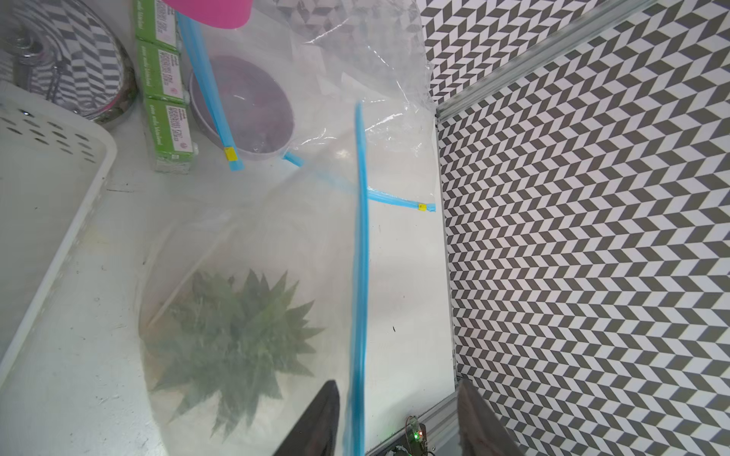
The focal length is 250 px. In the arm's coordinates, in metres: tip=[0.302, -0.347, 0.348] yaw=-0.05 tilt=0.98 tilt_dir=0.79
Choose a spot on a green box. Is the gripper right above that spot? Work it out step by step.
Green box: pixel (156, 26)
Spot straight below the gripper: (200, 322)
Offset right in the image ≈ -0.084 m
Offset up in the image ≈ 0.275 m
Image right, in the arm's axes = (cos(yaw), sin(yaw)) = (cos(-0.05), sin(-0.05)) = (0.999, -0.050)
Image up, in the arm's axes = (-sin(yaw), cos(yaw)) = (0.050, 0.999)
Move = offset right × image right + offset up × image up = -0.084 × (0.999, -0.050) + 0.275 × (0.050, 0.999) = (-0.070, 0.279) m
Goal = tip + move = (0.302, -0.347) + (-0.070, 0.279) = (0.232, -0.068) m
Distance to move = √((-0.070)² + 0.279²) = 0.288 m
Lined up (within 0.02 m)? 0.288 ≥ 0.02, so no
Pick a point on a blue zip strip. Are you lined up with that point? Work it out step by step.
Blue zip strip: pixel (203, 79)
Spot straight below the gripper: (200, 322)
Offset right in the image ≈ -0.039 m
Offset up in the image ≈ 0.257 m
Image right, in the arm's axes = (cos(yaw), sin(yaw)) = (cos(-0.05), sin(-0.05)) = (0.999, -0.050)
Image up, in the arm's axes = (-sin(yaw), cos(yaw)) = (0.050, 0.999)
Move = offset right × image right + offset up × image up = -0.039 × (0.999, -0.050) + 0.257 × (0.050, 0.999) = (-0.026, 0.259) m
Goal = tip + move = (0.302, -0.347) + (-0.026, 0.259) = (0.276, -0.088) m
Distance to move = √((-0.026)² + 0.259²) = 0.260 m
Lined up (within 0.02 m)? 0.260 ≥ 0.02, so no
